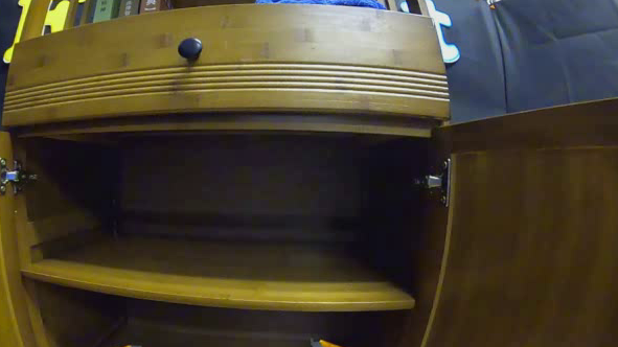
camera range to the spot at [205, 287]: 37.6 centimetres
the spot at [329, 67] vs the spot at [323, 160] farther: the spot at [323, 160]
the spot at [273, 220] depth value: 69.4 centimetres
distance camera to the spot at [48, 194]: 39.4 centimetres
